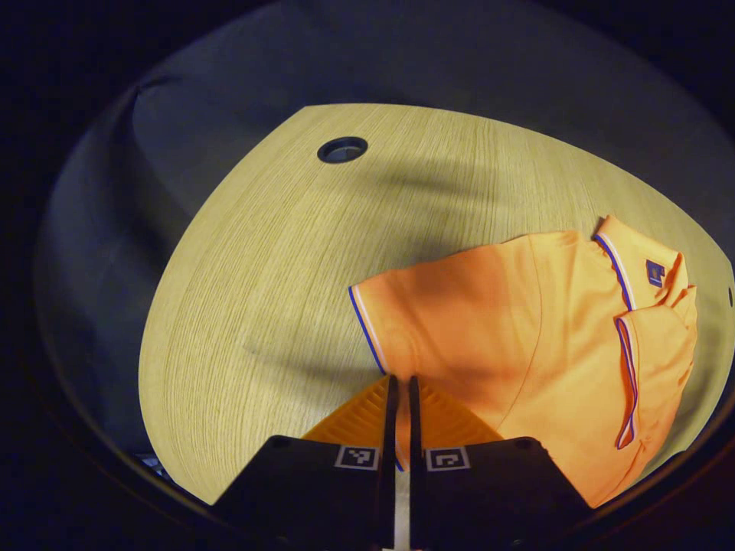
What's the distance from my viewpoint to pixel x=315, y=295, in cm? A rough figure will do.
Maybe 17 cm.
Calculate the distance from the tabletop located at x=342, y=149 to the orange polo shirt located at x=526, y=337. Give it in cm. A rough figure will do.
Roughly 28 cm in a straight line.
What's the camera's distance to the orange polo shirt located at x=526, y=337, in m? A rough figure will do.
It's roughly 0.13 m from the lens.
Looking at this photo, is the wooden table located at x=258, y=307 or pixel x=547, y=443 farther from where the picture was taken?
The wooden table located at x=258, y=307, it's more distant.
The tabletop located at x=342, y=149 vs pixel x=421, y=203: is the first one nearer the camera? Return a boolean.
False
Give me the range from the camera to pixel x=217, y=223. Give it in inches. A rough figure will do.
Roughly 9 in from the viewpoint.
